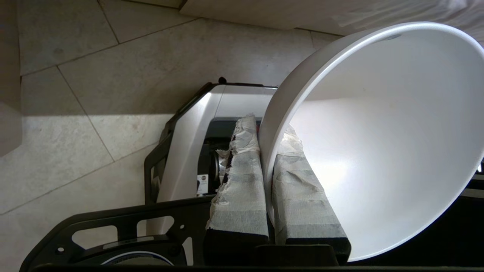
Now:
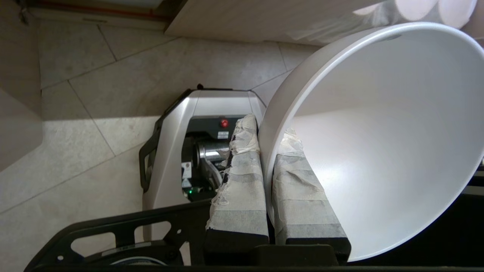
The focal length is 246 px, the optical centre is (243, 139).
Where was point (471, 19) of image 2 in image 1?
out of view
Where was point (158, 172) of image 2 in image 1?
[167, 187]
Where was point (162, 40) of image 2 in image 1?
[175, 21]
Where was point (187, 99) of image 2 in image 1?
[208, 95]
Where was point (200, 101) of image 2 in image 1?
[225, 98]
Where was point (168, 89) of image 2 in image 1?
[181, 82]
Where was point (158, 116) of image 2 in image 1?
[168, 114]
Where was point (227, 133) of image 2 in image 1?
hidden
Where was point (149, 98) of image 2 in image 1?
[157, 92]
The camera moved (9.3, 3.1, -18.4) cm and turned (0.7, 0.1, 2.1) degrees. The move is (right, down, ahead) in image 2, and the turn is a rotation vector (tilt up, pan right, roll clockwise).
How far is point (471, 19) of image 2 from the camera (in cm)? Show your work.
In image 1: out of view, so can't triangulate
Estimated depth ≈ 109.1 cm
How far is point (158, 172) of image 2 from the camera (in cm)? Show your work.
In image 1: (167, 187)
Lens distortion: small
With the camera's turn undone = (167, 187) rotated by (-0.7, -0.1, -2.1) degrees = (168, 193)
Parallax in y = 193 − 172 = 21 px
Pixels from centre = 193 − 139 = 54 px
Depth = (focal length × move down − pixels from centre × move ahead) / parallax = (246 × 3.1 − 54 × (-18.4)) / 21 = (762.6 − (-993.6)) / 21 = 1756.2 / 21 = 83.6 cm
